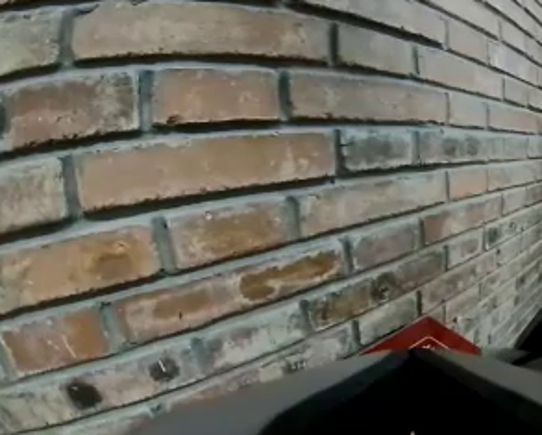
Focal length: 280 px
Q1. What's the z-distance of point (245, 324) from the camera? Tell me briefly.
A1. I'd estimate 0.294 meters.

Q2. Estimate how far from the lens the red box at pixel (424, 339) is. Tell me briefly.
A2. Maybe 0.311 meters.

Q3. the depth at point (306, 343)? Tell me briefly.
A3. Looks like 0.321 meters.

